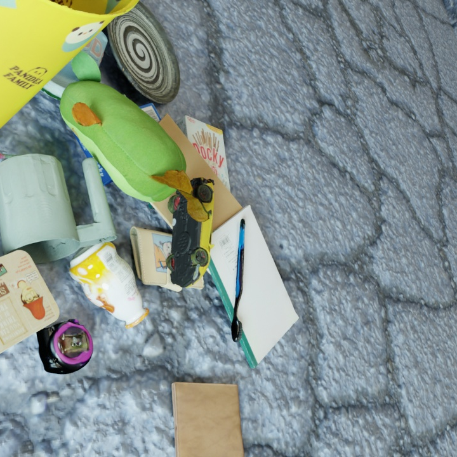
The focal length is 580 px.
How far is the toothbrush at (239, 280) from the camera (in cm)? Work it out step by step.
Edge pixels: (241, 218), (236, 341)
True span across the view ≈ 18.1 cm
Span in pixels = sqrt((241 - 236)^2 + (341 - 218)^2) = 123 px
Distance from the camera = focal length * true span / span in pixels = 580 * 18.1 / 123 = 85.3 cm
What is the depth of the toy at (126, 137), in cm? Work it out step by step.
Edge pixels: (71, 60), (206, 221)
True span across the view ≈ 25.5 cm
Span in pixels = sqrt((206 - 71)^2 + (221 - 60)^2) = 210 px
Distance from the camera = focal length * true span / span in pixels = 580 * 25.5 / 210 = 70.4 cm
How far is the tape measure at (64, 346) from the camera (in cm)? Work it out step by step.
Edge pixels: (38, 346), (93, 346)
True span across the view ≈ 6.0 cm
Span in pixels = 93 - 38 = 55 px
Distance from the camera = focal length * true span / span in pixels = 580 * 6.0 / 55 = 63.3 cm
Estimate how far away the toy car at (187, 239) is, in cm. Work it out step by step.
Edge pixels: (192, 178), (190, 286)
True span across the view ≈ 14.5 cm
Span in pixels = sqrt((192 - 190)^2 + (286 - 178)^2) = 108 px
Distance from the camera = focal length * true span / span in pixels = 580 * 14.5 / 108 = 77.9 cm
